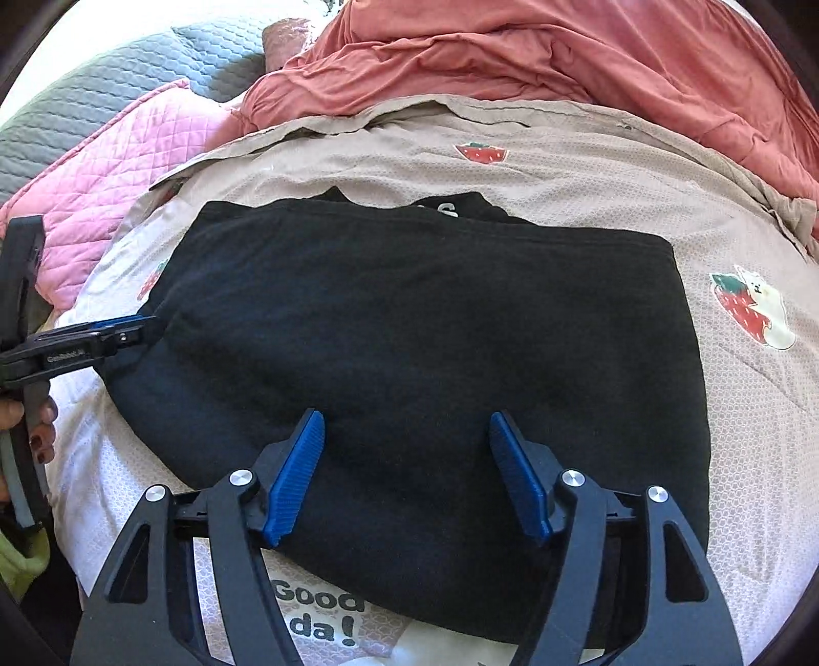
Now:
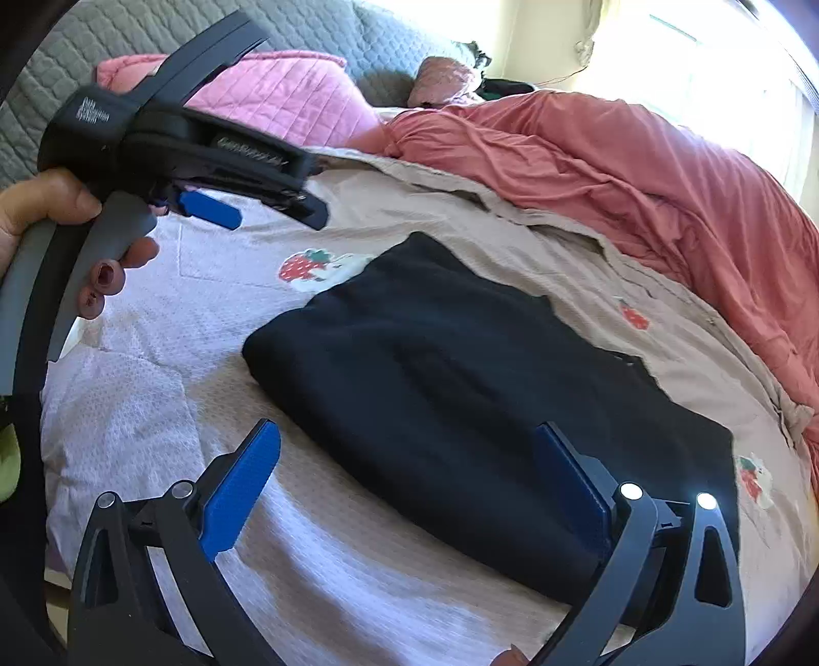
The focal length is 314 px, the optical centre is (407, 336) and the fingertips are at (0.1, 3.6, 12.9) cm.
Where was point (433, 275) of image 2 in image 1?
[206, 235]
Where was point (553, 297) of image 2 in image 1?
[352, 182]
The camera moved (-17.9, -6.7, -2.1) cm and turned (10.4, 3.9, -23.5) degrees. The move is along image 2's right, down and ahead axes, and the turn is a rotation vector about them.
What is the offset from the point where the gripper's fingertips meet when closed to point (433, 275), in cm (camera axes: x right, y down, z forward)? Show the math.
Match in image 1: (206, 235)
Lens distortion: too large to triangulate
Depth ≈ 26.3 cm
Right of the camera ≈ 2.3 cm
Down from the camera ≈ -5.2 cm
From the fingertips = (right, down, depth) − fingertips = (2.3, -5.2, 26.3) − (0.1, 3.6, 12.9) = (2.2, -8.8, 13.4) cm
Between the fingers? no
